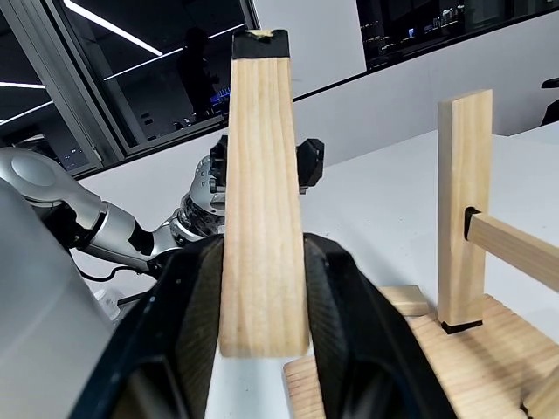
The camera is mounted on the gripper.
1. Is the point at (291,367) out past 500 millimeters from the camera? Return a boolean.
False
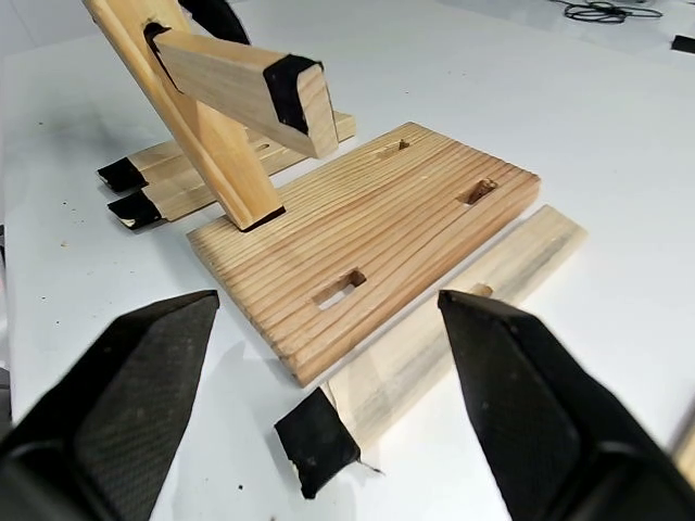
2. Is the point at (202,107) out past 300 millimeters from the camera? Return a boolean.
False
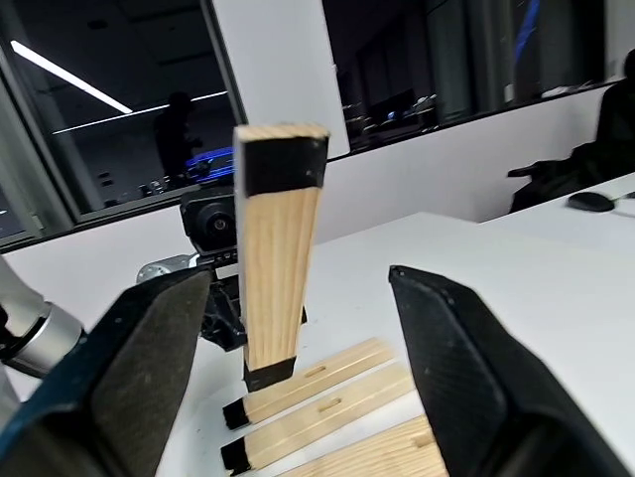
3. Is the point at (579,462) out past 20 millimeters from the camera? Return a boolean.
True
